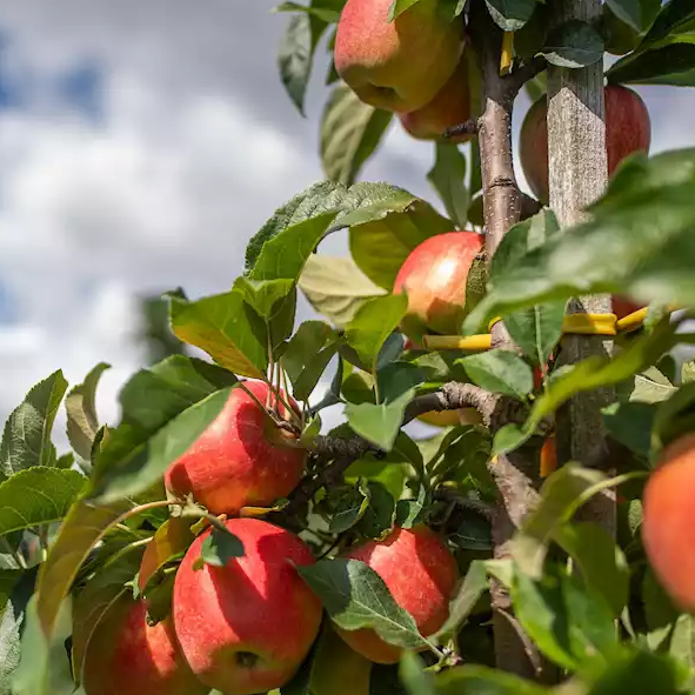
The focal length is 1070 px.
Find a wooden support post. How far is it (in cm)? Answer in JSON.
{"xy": [569, 207], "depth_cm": 47.8}
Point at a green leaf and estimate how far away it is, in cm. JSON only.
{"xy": [693, 261], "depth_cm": 29.9}
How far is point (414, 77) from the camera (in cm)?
56.6
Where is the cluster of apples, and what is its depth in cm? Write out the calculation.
Pixel: (247, 589)
Opposite edges: (85, 689), (425, 527)
Apparent span = sqrt((425 - 85)**2 + (689 - 527)**2) = 377 px
Physical span ~ 17.7 cm
Depth = focal length * physical span / apparent span = 1070 * 17.7 / 377 = 50.2 cm
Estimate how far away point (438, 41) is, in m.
0.558
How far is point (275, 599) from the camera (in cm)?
49.0
